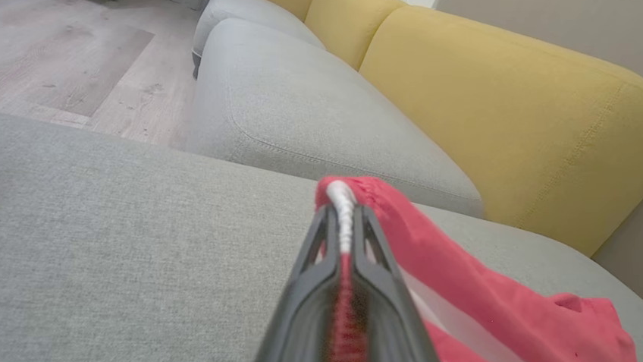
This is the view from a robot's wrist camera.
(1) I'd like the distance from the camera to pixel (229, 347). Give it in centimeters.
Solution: 18.4
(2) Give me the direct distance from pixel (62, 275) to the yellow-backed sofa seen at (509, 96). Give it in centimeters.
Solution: 87.9
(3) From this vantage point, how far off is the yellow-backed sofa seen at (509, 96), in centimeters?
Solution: 82.3
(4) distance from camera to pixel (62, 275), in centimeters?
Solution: 18.6
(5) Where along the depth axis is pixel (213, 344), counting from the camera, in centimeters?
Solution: 18.2
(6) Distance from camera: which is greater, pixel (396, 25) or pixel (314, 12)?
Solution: pixel (314, 12)
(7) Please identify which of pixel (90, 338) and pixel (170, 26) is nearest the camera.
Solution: pixel (90, 338)
